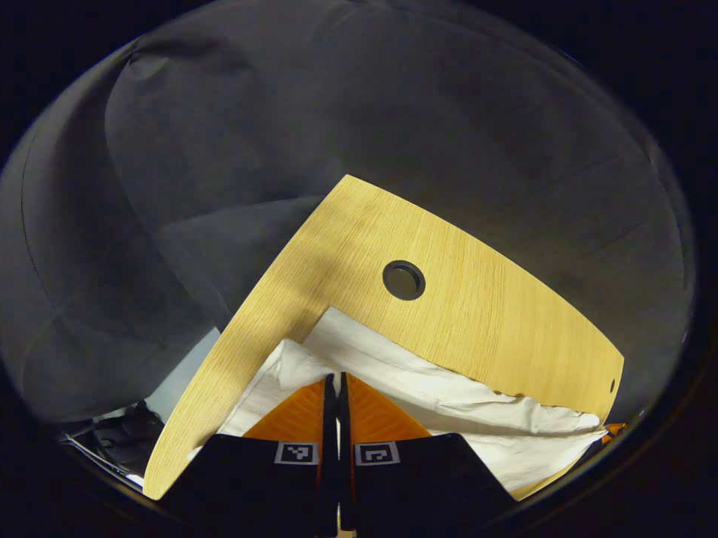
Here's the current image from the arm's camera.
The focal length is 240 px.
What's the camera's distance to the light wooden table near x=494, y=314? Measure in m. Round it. 0.30
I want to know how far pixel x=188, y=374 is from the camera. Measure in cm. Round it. 64
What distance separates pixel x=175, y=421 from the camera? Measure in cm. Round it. 13
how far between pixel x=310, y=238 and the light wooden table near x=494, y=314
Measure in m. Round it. 0.28
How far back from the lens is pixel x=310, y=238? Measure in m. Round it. 0.28
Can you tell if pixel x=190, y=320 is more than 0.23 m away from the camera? Yes
